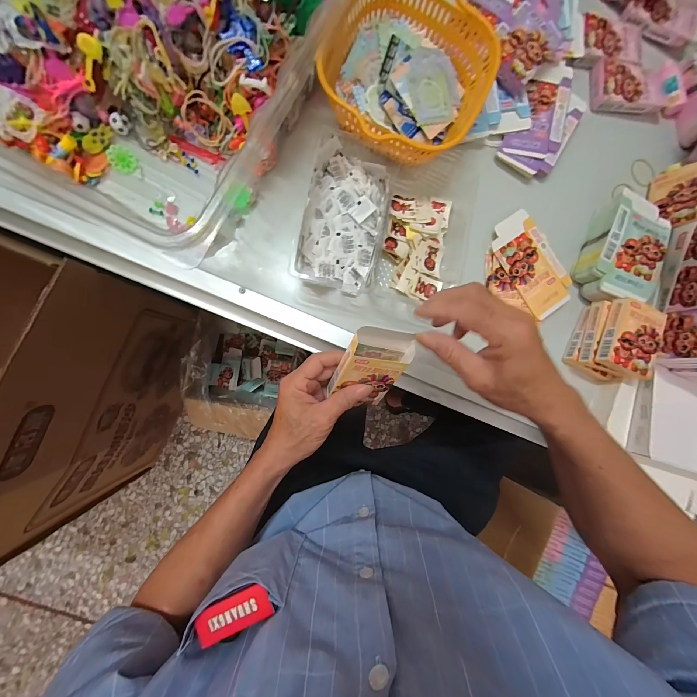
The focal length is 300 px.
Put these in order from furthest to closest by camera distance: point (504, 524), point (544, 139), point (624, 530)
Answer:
1. point (504, 524)
2. point (544, 139)
3. point (624, 530)

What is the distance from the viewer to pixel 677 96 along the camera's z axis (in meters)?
0.48

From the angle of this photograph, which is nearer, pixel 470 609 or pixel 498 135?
pixel 470 609

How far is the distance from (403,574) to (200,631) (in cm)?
15.7

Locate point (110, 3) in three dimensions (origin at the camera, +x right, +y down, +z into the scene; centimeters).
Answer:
(-26.9, -39.1, 33.4)

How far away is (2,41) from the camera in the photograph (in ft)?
1.03

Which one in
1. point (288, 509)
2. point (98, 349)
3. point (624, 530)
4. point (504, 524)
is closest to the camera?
point (624, 530)

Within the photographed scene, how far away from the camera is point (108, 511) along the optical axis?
97.4 centimetres

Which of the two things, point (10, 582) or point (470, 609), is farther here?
point (10, 582)

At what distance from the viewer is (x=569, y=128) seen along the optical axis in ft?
1.46

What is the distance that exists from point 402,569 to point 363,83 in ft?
1.78

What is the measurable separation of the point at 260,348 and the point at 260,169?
1.999 feet

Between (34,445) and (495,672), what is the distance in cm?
62.5

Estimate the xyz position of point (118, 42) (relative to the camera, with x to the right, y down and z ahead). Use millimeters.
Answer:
(-257, -341, 329)

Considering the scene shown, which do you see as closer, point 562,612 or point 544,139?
point 562,612

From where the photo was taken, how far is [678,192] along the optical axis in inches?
17.47

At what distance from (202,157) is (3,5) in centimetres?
20.5

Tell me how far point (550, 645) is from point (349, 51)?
2.047 ft

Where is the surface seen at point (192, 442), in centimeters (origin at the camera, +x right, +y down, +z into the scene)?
(-54.0, 32.6, 102.0)

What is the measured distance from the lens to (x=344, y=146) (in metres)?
0.41

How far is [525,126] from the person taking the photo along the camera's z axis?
1.439 ft

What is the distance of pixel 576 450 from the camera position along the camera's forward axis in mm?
253

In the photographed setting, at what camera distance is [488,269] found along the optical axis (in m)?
0.43
